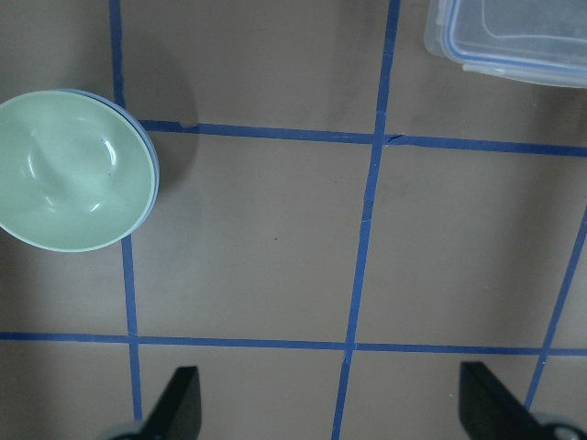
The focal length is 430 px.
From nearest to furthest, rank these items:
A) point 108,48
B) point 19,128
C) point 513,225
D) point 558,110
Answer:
point 19,128
point 108,48
point 558,110
point 513,225

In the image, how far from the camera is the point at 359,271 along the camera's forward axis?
0.462m

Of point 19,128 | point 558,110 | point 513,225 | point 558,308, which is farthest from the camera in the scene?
point 558,308

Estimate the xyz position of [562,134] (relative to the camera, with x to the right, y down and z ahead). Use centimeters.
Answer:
(26.4, -8.5, 42.0)

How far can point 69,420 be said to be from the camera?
0.513 meters

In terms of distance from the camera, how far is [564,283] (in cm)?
47.8

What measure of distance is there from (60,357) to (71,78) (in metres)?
0.307

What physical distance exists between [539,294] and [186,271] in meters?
0.394

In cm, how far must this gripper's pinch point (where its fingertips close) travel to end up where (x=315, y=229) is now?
28.8

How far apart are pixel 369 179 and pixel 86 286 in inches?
12.53

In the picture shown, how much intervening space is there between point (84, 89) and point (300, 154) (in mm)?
207

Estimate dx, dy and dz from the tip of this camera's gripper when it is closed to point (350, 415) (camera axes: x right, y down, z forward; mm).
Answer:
(57, 186, 370)

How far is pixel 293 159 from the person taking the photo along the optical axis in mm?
419

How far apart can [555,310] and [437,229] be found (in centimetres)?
18.2

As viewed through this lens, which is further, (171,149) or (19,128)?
(171,149)

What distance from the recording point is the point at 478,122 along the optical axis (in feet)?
1.356

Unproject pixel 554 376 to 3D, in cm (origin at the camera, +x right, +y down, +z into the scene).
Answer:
(32.0, 19.3, 52.3)

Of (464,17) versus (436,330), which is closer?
(464,17)

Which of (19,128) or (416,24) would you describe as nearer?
(19,128)

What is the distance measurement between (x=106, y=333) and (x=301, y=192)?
269 mm

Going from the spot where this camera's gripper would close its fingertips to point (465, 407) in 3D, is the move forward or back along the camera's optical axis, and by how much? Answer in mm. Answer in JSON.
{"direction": "back", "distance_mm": 19}

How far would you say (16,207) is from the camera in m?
0.364

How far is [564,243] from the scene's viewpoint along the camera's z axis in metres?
0.460

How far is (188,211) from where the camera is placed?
43.2cm

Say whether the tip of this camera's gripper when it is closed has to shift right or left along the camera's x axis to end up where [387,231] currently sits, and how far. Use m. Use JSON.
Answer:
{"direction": "right", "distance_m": 0.085}

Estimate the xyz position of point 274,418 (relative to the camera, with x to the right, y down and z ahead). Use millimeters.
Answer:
(-26, 245, 526)

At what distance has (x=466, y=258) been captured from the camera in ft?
1.512
